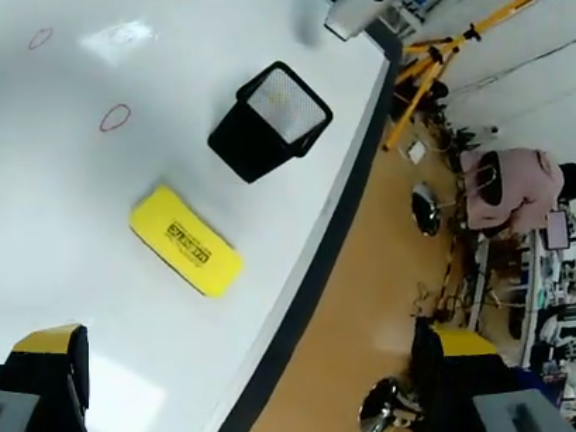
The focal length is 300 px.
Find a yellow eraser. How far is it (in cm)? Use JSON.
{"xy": [168, 225], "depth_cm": 25.9}
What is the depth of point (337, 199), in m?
0.385
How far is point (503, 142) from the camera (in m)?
2.044
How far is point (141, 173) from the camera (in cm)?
28.2
